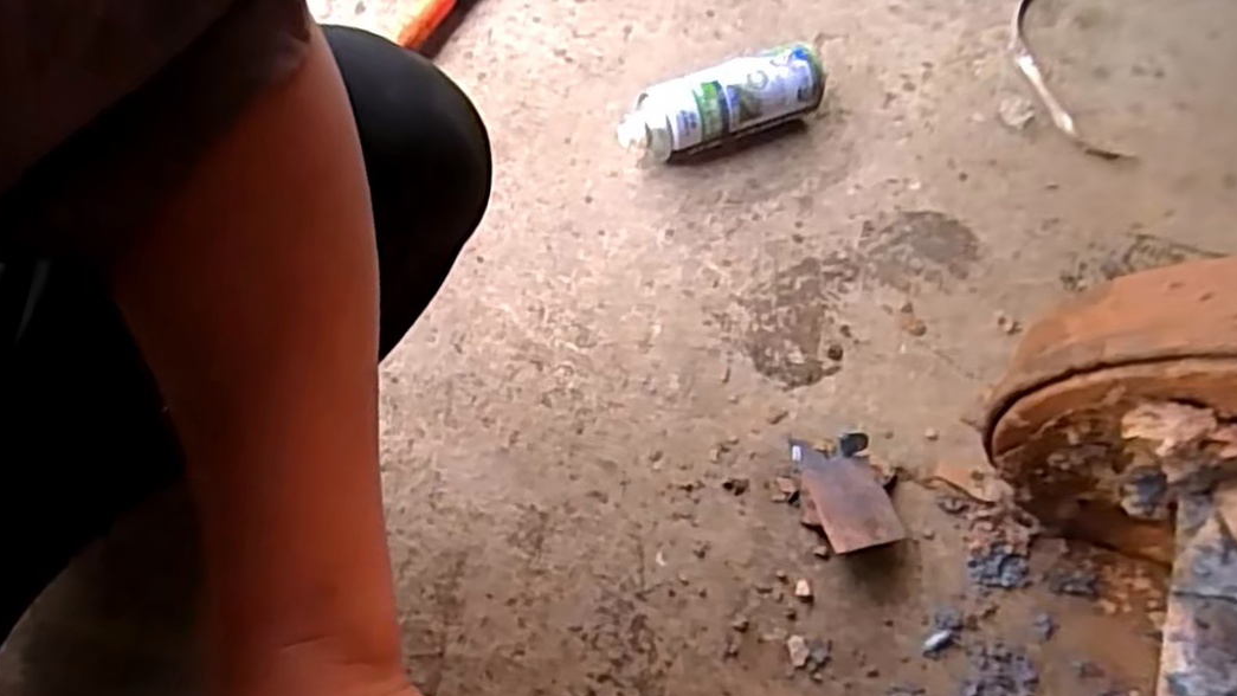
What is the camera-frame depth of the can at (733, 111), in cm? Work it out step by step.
Opposite edges: (620, 142), (825, 71)
True size across the line of sight: about 19.9 cm
Size in pixels = sqrt((825 - 620)^2 + (142 - 71)^2) = 217 px
Focal length: about 890 px
Depth = focal length * true size / size in pixels = 890 * 19.9 / 217 = 81.6 cm
